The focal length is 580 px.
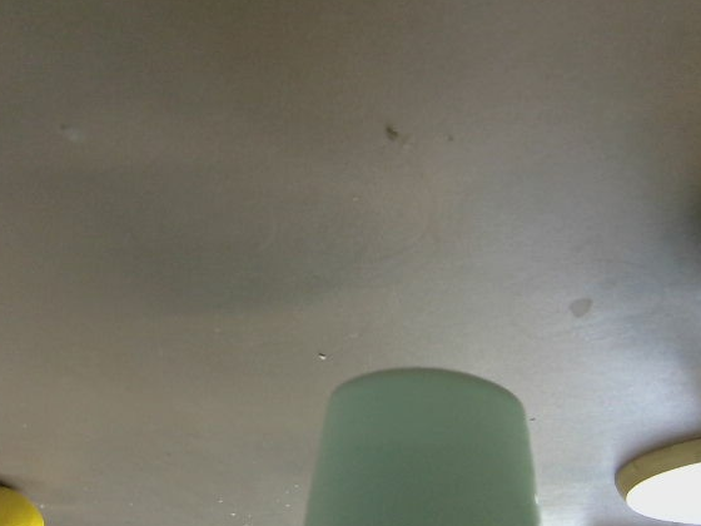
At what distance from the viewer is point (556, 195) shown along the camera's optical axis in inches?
6.98

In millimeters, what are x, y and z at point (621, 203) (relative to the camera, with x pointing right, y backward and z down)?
(84, -178, -18)

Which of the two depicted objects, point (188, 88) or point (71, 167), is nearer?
point (188, 88)

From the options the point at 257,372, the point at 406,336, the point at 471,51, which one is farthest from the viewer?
the point at 257,372

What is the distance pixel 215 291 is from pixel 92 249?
0.048 metres

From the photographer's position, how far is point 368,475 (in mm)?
132

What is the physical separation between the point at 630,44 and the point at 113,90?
0.434 feet

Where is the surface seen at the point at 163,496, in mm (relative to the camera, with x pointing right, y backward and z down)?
(-153, -474, 191)

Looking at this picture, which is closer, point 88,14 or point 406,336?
point 88,14

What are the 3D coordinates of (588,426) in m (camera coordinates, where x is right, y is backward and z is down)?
(0.130, -0.312, 0.089)

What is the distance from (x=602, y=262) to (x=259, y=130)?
0.411ft

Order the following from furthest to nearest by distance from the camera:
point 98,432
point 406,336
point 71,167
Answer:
point 98,432
point 406,336
point 71,167

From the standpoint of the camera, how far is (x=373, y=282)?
0.721 feet

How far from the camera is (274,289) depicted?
229 mm

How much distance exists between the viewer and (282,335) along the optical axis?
0.842ft

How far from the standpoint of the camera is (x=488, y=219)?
0.188m

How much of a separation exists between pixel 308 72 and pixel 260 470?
0.327 metres

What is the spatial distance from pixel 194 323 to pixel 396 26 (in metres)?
0.163

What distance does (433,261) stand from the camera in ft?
0.681

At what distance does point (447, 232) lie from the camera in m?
0.194

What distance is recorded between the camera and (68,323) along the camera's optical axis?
0.261m

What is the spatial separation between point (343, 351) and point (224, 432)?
0.435 feet

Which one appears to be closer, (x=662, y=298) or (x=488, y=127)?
(x=488, y=127)
